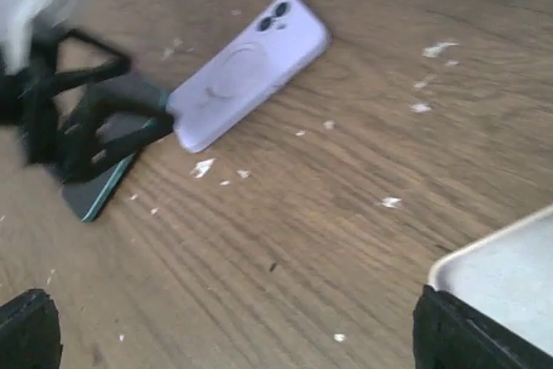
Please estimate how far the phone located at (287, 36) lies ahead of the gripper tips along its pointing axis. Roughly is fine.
0.32 metres ahead.
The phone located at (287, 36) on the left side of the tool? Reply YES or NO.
NO
